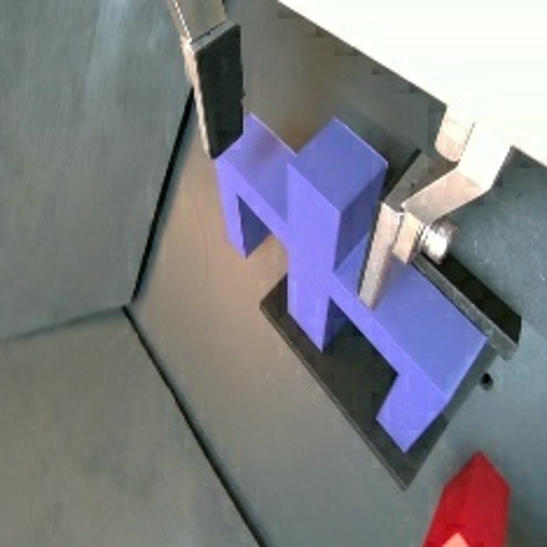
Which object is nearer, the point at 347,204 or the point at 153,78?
the point at 347,204

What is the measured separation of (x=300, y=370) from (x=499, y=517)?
13.8cm

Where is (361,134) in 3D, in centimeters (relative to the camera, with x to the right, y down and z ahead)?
(5.6, -6.7, 23.4)

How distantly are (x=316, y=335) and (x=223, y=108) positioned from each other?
0.371 feet

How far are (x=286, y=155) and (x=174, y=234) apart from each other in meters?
0.177

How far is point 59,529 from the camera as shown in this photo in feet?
1.047

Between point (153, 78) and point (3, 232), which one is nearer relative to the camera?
point (153, 78)

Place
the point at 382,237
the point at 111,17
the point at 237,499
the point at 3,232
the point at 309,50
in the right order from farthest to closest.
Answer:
the point at 3,232 > the point at 237,499 > the point at 111,17 > the point at 309,50 > the point at 382,237

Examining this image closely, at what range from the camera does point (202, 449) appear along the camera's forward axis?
339mm

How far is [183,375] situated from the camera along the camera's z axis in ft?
1.169

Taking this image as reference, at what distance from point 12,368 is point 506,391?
0.447 metres

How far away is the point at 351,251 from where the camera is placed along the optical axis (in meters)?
0.174

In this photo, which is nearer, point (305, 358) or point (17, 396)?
point (305, 358)

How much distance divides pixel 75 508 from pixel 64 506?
0.012m

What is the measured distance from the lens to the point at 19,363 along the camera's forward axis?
385 mm

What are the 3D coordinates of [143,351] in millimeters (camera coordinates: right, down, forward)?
(-136, 61, 379)

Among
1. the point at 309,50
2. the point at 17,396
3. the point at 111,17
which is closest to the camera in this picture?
the point at 309,50

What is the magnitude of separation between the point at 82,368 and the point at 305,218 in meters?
0.314

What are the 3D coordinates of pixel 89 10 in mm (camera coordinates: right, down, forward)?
(-142, -153, 281)

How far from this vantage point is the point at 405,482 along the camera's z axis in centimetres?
19.5

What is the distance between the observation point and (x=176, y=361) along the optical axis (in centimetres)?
36.1

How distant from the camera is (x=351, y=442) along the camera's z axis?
0.254 metres

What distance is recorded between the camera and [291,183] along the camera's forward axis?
0.162 m
